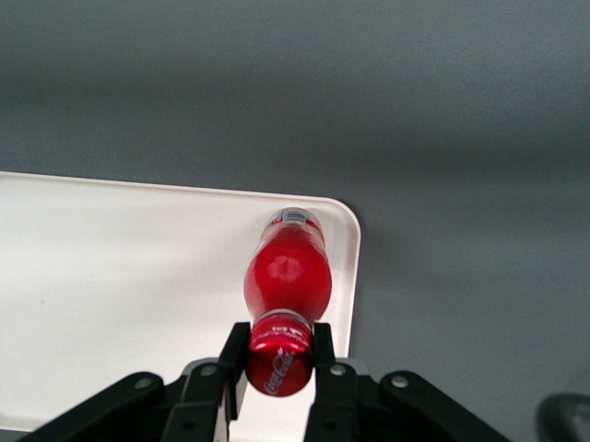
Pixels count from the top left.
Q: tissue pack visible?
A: No.
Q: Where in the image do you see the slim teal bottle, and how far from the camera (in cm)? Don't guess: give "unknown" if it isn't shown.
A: unknown
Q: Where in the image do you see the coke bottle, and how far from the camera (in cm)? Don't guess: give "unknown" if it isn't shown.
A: <288, 277>, 18.2 cm
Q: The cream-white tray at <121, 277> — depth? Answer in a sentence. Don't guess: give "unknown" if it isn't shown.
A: Measured from the camera, the cream-white tray at <121, 277> is 34.4 cm away.
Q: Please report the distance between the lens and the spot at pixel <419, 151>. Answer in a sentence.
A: The spot at pixel <419, 151> is at a depth of 31.7 cm.
